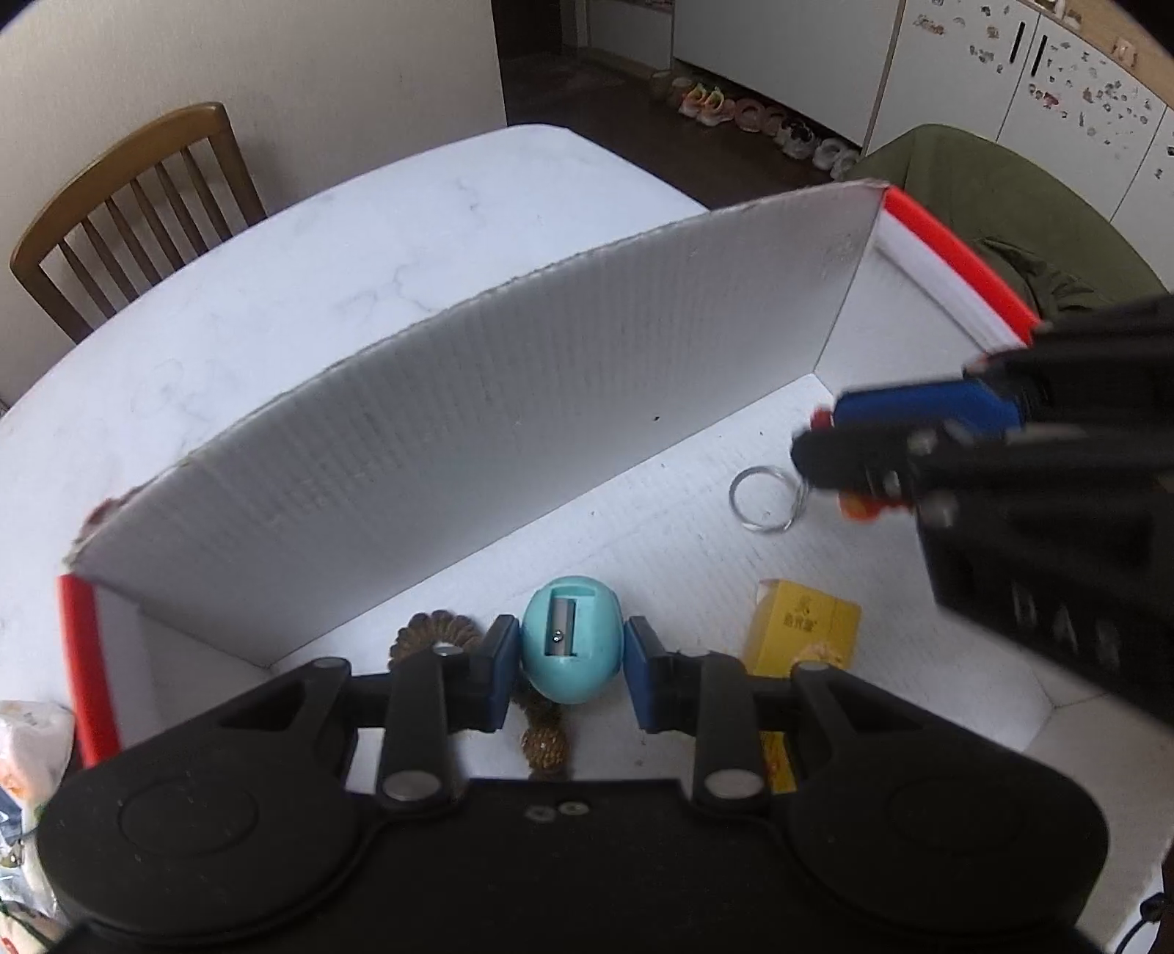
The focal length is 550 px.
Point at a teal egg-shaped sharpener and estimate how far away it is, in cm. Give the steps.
Location: (572, 624)
Edge pixels: (572, 576), (572, 703)
Apparent size = 703 − 576 = 127 px
Actual size ≈ 3.8 cm
Distance = focal length × actual size ÷ apparent size = 550 × 3.8 ÷ 127 = 16.5 cm
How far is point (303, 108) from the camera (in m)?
0.719
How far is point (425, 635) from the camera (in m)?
0.183
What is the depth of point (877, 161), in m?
0.434
